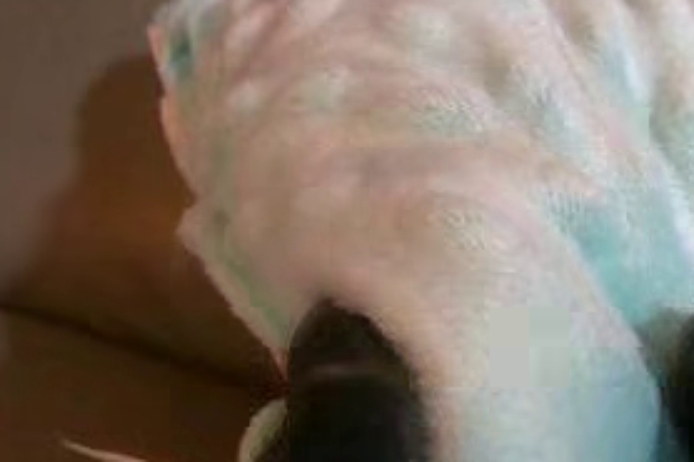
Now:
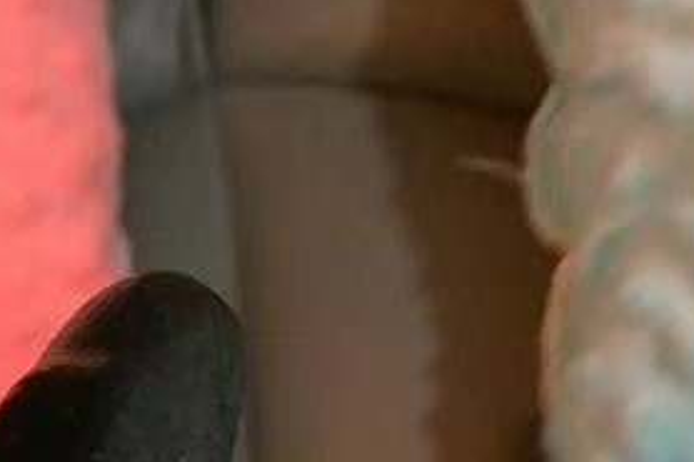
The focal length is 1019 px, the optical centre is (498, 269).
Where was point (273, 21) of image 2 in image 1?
out of view
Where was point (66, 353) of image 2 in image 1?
on the gripper
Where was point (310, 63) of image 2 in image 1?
out of view
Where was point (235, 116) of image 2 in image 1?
out of view
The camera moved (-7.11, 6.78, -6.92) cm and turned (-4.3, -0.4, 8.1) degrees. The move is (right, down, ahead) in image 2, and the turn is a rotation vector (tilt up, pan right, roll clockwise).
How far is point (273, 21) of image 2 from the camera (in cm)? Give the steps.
Match in image 1: out of view, so can't triangulate
Depth ~ 33.6 cm
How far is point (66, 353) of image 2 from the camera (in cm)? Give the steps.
Match in image 1: it moves with the camera, so can't triangulate
Depth ~ 8.5 cm
